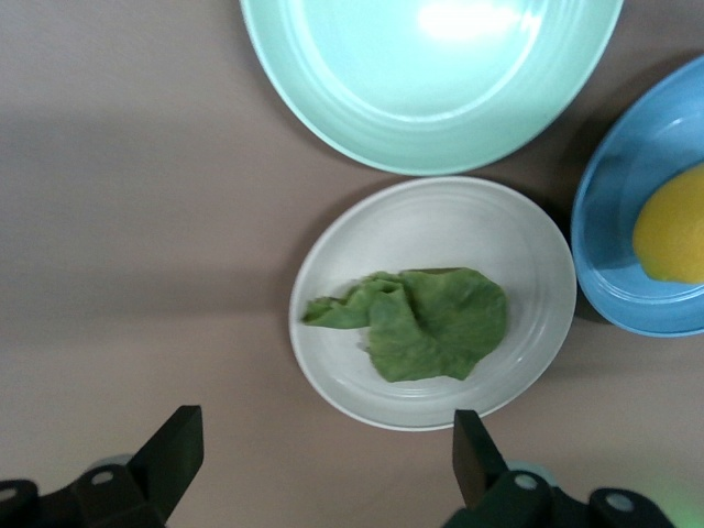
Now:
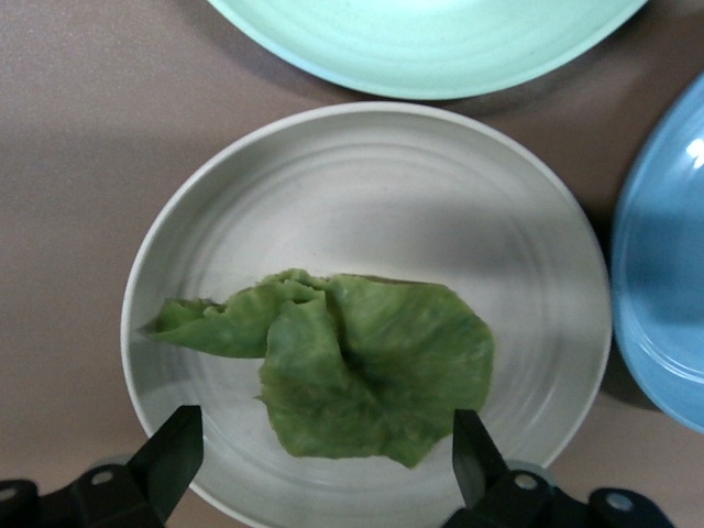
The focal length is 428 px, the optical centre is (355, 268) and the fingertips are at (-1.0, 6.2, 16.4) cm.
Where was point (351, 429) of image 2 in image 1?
[424, 361]
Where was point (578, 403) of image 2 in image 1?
[562, 327]
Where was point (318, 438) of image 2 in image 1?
[404, 369]
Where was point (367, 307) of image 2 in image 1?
[427, 289]
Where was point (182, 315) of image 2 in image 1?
[319, 309]
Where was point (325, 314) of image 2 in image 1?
[403, 296]
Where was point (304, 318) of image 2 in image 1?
[390, 300]
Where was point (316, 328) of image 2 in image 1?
[399, 306]
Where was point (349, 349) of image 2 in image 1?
[418, 314]
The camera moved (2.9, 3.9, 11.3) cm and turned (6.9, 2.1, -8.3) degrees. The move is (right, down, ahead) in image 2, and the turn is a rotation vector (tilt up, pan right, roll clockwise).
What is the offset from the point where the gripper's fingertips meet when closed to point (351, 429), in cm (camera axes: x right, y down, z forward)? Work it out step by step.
Match in image 1: (424, 361)
Lens distortion: small
Without the rotation = (424, 361) rotated by (-6.9, -2.1, 8.3) degrees = (392, 424)
Parallax in x = 392 - 351 = 41 px
Pixels from centre = 392 - 355 = 37 px
Depth = (focal length * move right - pixels from centre * move ahead) / parallax = (428 * 2.9 - 37 * 11.3) / 41 = (1241.2 - 418.1) / 41 = 823.1 / 41 = 20.1 cm
Right of the camera = (x - centre x) * depth / focal length = (351 - 355) * 20.1 / 428 = -0.2 cm
Down from the camera = (y - centre y) * depth / focal length = (429 - 268) * 20.1 / 428 = 7.6 cm
From the fingertips = (right, down, depth) - fingertips = (-0.2, 7.6, 20.1) - (-1.0, 6.2, 16.4) = (0.8, 1.4, 3.7) cm
Would the fingertips close on that exact spot? no
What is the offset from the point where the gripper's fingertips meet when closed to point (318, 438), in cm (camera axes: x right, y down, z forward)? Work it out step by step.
Match in image 1: (404, 369)
Lens distortion: small
Without the rotation = (404, 369) rotated by (-6.9, -2.1, 8.3) degrees = (370, 430)
Parallax in x = 370 - 318 = 52 px
Pixels from centre = 370 - 355 = 15 px
Depth = (focal length * move right - pixels from centre * move ahead) / parallax = (428 * 2.9 - 15 * 11.3) / 52 = (1241.2 - 169.5) / 52 = 1071.7 / 52 = 20.6 cm
Right of the camera = (x - centre x) * depth / focal length = (318 - 355) * 20.6 / 428 = -1.8 cm
Down from the camera = (y - centre y) * depth / focal length = (438 - 268) * 20.6 / 428 = 8.2 cm
From the fingertips = (right, down, depth) - fingertips = (-1.8, 8.2, 20.6) - (-1.0, 6.2, 16.4) = (-0.8, 2.0, 4.2) cm
Would the fingertips close on that exact spot? no
